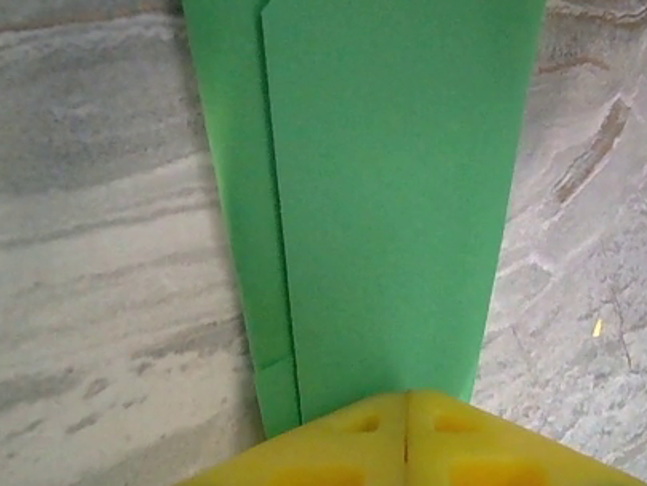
Which is further into the scene, the spot at pixel (607,261) or the spot at pixel (85,344)? Answer in a sentence.
Answer: It would be the spot at pixel (607,261).
Looking at this photo, what's the depth of the spot at pixel (55,469)? Answer in a sentence.
Answer: That's 74 mm.
Find the depth of the spot at pixel (404,175). Tell me briefly.
Answer: 86 mm, roughly.
how far away is the spot at pixel (555,288) from the camera in this shot
Tell me briefly.
Answer: Somewhere near 110 mm.
In this image, is the spot at pixel (162,74) over 32 mm away from the camera? True or false?
Answer: True.
what is distance of the spot at pixel (216,474) to the camera
Tell me briefly.
Answer: Estimated at 73 mm.
need distance the spot at pixel (55,469) to the spot at pixel (404,175)
Tell me briefly.
Answer: roughly 54 mm
